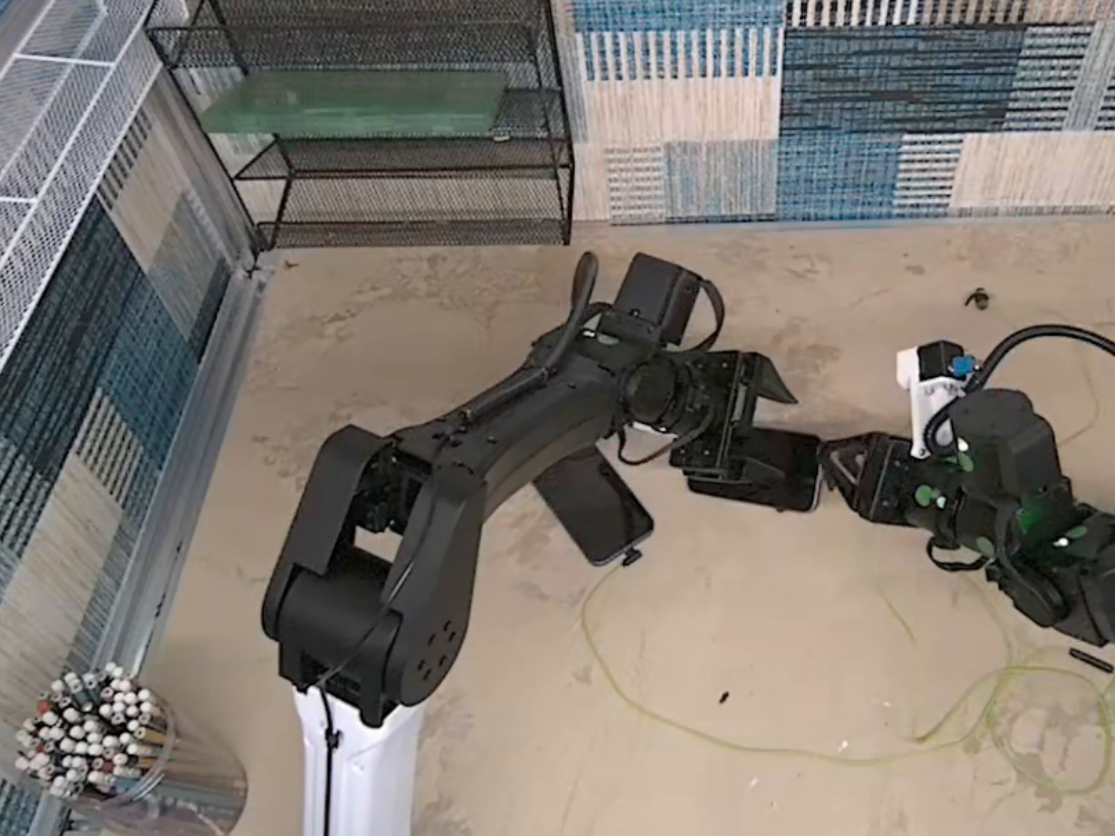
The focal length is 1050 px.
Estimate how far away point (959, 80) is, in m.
1.130
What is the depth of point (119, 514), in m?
1.016
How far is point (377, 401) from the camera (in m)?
1.090
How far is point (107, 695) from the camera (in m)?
0.703
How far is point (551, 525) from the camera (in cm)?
98.9
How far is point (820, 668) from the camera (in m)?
0.907
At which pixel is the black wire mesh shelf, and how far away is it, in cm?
(380, 84), 109.3 cm
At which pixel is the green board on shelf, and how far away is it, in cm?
(253, 107), 104.1 cm
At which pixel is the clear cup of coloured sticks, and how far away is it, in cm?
(102, 739), 68.4 cm
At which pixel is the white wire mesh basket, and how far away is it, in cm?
(40, 126), 84.2 cm
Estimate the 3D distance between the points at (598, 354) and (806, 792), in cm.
39.9
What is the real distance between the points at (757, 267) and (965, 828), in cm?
61.9
